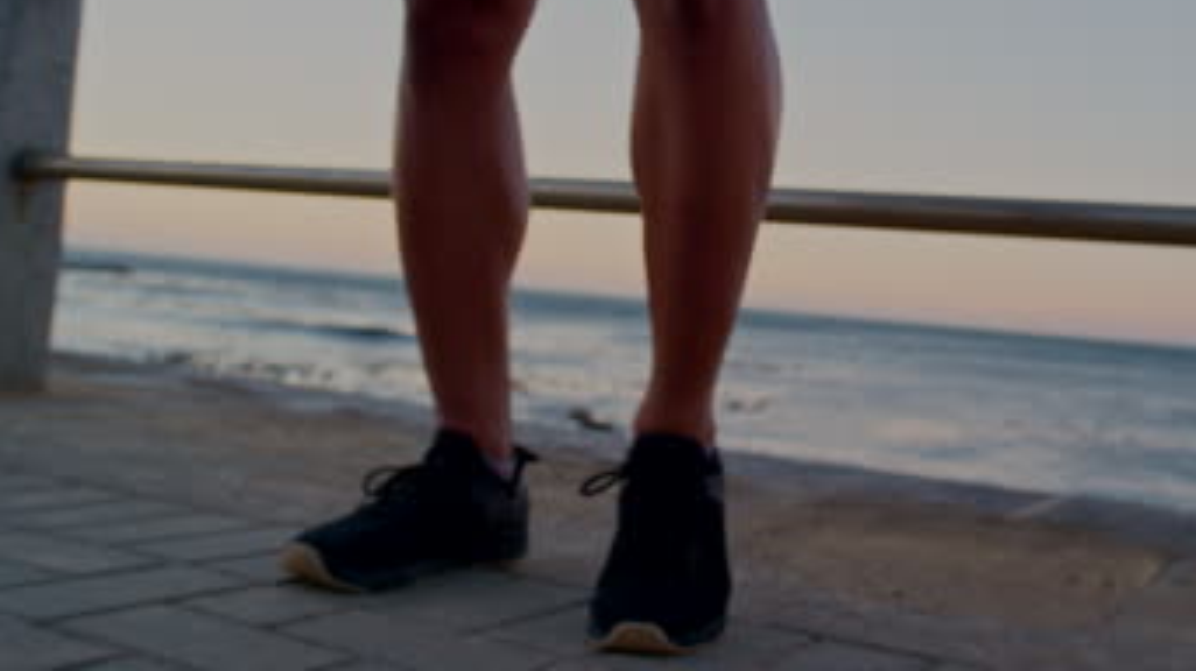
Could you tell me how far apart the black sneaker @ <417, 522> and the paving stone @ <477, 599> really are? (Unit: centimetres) 11.2 centimetres
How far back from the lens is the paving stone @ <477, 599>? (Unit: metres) 1.513 metres
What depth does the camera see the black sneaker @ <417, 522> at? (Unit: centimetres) 158.8 centimetres
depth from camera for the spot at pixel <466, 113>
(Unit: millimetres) 1682 millimetres
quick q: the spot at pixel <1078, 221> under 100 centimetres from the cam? No
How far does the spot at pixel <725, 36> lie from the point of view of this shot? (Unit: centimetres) 147.9 centimetres
